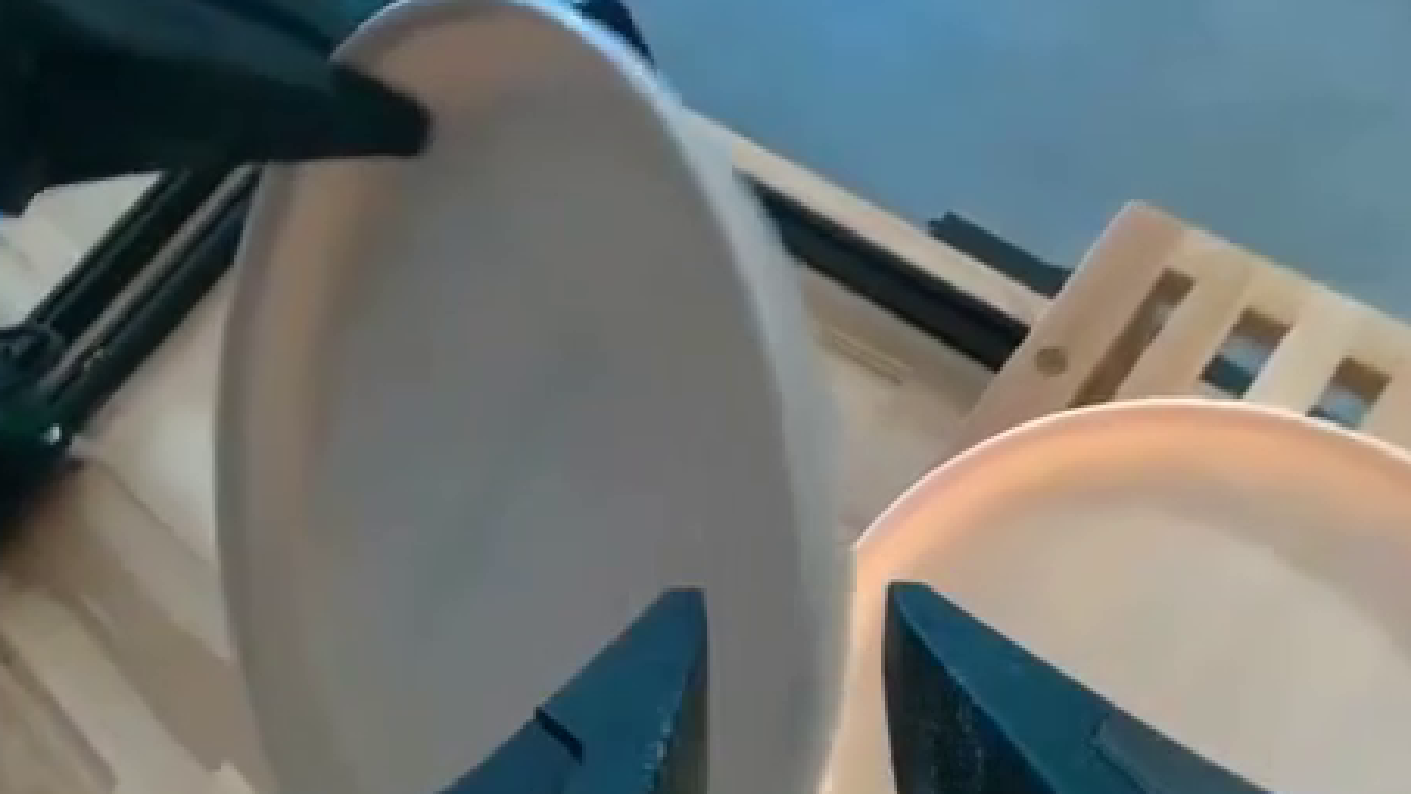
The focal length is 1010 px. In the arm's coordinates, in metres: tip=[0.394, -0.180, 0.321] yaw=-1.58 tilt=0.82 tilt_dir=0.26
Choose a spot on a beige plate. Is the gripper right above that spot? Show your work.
Beige plate: pixel (1247, 568)
Where the gripper would land: (834, 673)
Offset right in the image ≈ 0.085 m
Offset up in the image ≈ 0.050 m
Image right, in the arm's axes = (cos(yaw), sin(yaw)) = (cos(-1.58), sin(-1.58)) = (-0.009, -1.000)
Image up, in the arm's axes = (-sin(yaw), cos(yaw)) = (1.000, -0.009)
Move = offset right × image right + offset up × image up = 0.085 × (-0.009, -1.000) + 0.050 × (1.000, -0.009) = (0.049, -0.085) m
Target = tip + move = (0.394, -0.180) + (0.049, -0.085) = (0.443, -0.265) m
Distance to move = √(0.049² + (-0.085)²) = 0.098 m
Lined up (within 0.02 m)? 0.098 ≥ 0.02, so no
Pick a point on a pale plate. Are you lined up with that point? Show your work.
Pale plate: pixel (527, 449)
Where the gripper would land: (834, 673)
Offset right in the image ≈ -0.064 m
Offset up in the image ≈ 0.056 m
Image right, in the arm's axes = (cos(yaw), sin(yaw)) = (cos(-1.58), sin(-1.58)) = (-0.009, -1.000)
Image up, in the arm's axes = (-sin(yaw), cos(yaw)) = (1.000, -0.009)
Move = offset right × image right + offset up × image up = -0.064 × (-0.009, -1.000) + 0.056 × (1.000, -0.009) = (0.057, 0.063) m
Target = tip + move = (0.394, -0.180) + (0.057, 0.063) = (0.451, -0.117) m
Distance to move = √(0.057² + 0.063²) = 0.085 m
Lined up (within 0.02 m)? 0.085 ≥ 0.02, so no
